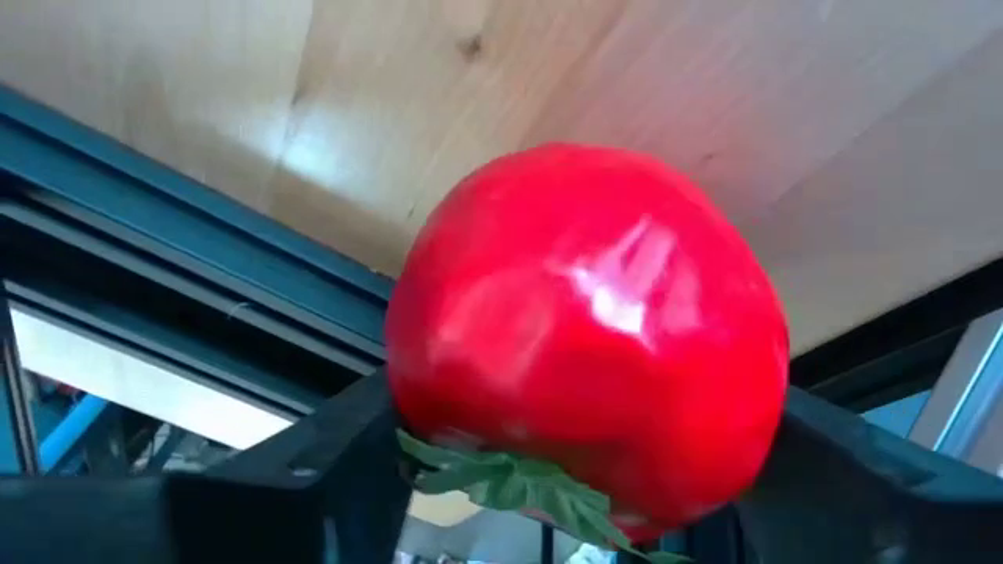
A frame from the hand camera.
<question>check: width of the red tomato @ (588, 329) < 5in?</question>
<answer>yes</answer>
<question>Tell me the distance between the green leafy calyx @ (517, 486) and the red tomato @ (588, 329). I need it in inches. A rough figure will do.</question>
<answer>~1in</answer>
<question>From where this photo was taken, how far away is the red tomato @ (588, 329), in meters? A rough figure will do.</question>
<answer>~0.07m</answer>
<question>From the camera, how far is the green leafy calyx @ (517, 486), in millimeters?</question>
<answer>~72mm</answer>
